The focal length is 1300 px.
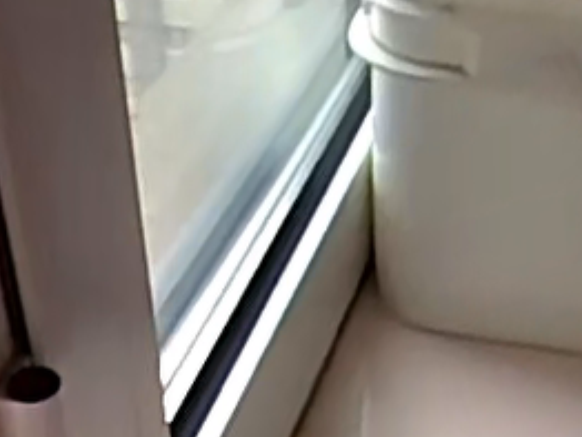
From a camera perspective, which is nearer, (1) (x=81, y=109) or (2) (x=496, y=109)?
(2) (x=496, y=109)

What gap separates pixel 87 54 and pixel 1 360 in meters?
0.34

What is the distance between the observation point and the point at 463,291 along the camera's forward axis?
0.65 metres

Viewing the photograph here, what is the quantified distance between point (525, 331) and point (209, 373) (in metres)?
0.21

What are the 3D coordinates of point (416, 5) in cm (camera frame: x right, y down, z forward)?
(5.5, -9.3, 56.5)

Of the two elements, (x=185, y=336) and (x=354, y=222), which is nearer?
(x=185, y=336)

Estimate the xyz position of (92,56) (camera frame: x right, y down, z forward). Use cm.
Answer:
(-10.0, -8.2, 66.1)

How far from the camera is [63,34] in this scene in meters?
0.64

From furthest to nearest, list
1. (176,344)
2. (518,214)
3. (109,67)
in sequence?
(109,67) > (518,214) > (176,344)

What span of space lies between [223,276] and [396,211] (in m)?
0.11

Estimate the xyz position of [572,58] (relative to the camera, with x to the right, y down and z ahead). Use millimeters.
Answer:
(120, -69, 554)

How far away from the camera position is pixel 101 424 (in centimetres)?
79.3

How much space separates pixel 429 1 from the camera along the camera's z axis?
56.3 cm

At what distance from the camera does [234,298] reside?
0.57m

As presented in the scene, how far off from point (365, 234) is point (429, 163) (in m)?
0.07

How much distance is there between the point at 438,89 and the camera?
0.57 meters

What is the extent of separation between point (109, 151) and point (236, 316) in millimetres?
213

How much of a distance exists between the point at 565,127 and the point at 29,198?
31.6cm

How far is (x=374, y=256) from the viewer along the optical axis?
0.67 meters

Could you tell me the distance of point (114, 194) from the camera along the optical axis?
0.76 m

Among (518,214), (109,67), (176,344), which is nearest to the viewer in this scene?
(176,344)

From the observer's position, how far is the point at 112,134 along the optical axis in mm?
724

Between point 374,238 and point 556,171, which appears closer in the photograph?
point 556,171
